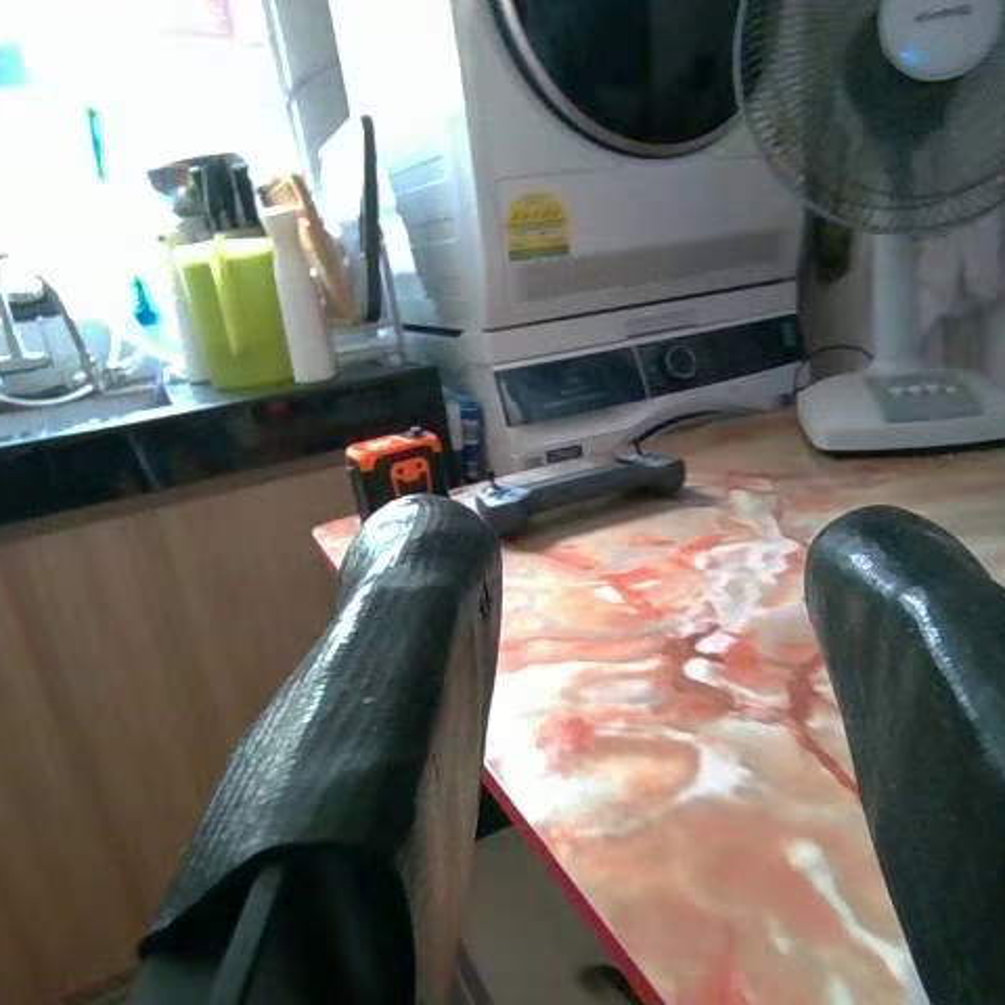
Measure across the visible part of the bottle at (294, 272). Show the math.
Actual size ≈ 23.2 cm
Edges: (281, 207), (316, 379)
Apparent size = √((316 - 281)² + (379 - 207)²) = 176 px
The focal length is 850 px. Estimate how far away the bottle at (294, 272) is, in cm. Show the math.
Distance from the camera = focal length × actual size / apparent size = 850 × 23.2 / 176 = 112.0 cm
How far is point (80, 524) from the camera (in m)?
1.036
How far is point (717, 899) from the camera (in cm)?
33.0
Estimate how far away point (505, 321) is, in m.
1.073
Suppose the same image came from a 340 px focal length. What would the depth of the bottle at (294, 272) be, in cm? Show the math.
Distance from the camera = focal length × actual size / apparent size = 340 × 23.2 / 176 = 44.8 cm
